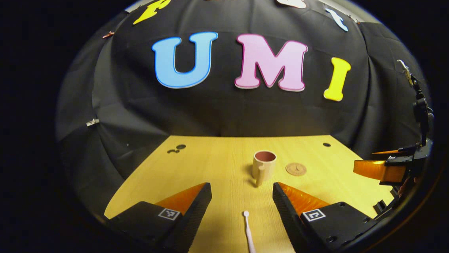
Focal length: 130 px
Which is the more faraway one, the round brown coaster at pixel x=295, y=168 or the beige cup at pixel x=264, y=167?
The round brown coaster.

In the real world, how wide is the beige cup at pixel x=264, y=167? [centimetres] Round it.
7cm.

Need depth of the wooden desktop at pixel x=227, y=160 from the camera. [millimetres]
516mm.

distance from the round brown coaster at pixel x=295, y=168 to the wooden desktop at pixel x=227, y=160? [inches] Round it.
11in.

